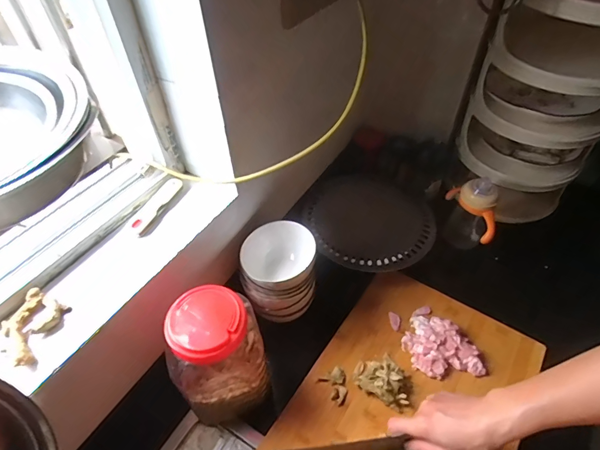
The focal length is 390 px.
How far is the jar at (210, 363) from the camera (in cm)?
51.6
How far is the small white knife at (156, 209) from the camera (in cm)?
52.8
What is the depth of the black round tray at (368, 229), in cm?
74.1
